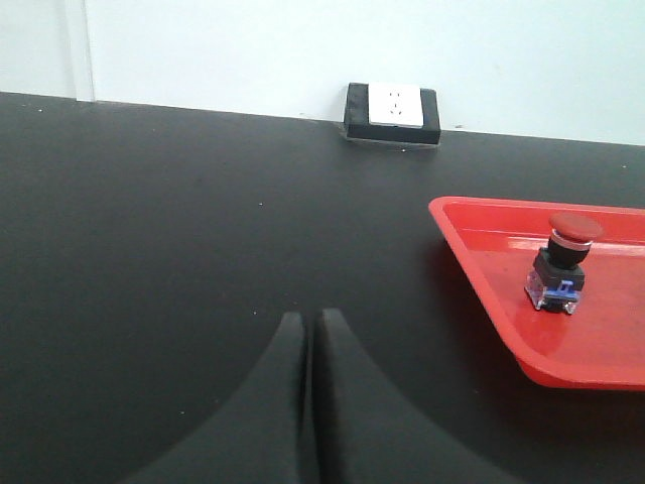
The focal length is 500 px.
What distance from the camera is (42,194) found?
515 mm

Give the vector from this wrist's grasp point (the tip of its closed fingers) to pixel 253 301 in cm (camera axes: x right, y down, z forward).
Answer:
(-4.6, 3.5, 26.7)

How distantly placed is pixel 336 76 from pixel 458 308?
53.1cm

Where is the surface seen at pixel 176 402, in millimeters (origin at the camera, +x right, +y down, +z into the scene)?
(-80, 109, 295)

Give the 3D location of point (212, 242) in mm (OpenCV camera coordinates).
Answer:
(-93, 22, 461)

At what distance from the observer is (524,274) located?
45.5cm

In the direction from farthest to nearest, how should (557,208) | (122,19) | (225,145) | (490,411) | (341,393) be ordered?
(122,19)
(225,145)
(557,208)
(490,411)
(341,393)

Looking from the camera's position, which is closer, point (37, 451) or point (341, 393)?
point (341, 393)

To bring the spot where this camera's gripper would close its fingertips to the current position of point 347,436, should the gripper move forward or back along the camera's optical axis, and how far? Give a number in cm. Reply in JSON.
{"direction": "back", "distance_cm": 5.2}

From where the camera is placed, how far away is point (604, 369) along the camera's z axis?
30.9cm

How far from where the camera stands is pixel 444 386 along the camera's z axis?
12.84 inches

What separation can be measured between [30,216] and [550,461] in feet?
1.522

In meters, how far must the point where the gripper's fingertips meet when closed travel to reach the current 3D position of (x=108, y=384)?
0.230

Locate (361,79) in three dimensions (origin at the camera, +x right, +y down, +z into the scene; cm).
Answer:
(8.2, -23.3, 83.1)

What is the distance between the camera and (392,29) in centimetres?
79.8

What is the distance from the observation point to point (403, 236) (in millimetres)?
508

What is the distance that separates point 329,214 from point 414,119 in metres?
0.324

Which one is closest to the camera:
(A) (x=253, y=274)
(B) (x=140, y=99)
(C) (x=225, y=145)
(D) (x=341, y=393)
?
(D) (x=341, y=393)

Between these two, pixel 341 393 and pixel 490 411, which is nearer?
pixel 341 393

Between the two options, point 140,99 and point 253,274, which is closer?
point 253,274

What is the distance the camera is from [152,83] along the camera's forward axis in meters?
0.825

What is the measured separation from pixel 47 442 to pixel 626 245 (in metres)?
0.548

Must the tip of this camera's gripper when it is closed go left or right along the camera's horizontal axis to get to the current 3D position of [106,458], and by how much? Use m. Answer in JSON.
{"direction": "left", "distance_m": 0.107}

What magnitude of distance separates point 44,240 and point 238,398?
0.422m

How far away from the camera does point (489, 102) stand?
858 millimetres

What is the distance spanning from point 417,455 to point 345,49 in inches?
31.75

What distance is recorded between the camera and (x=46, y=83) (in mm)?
819
